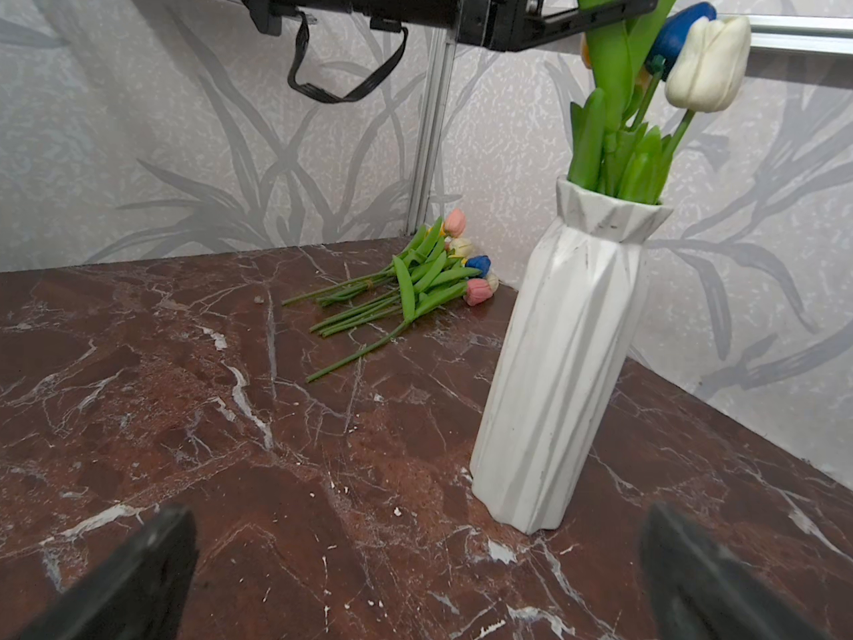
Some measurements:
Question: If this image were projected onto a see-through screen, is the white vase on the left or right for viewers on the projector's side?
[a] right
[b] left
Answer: [a]

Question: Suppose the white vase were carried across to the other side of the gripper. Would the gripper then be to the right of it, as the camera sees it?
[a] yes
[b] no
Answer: [a]

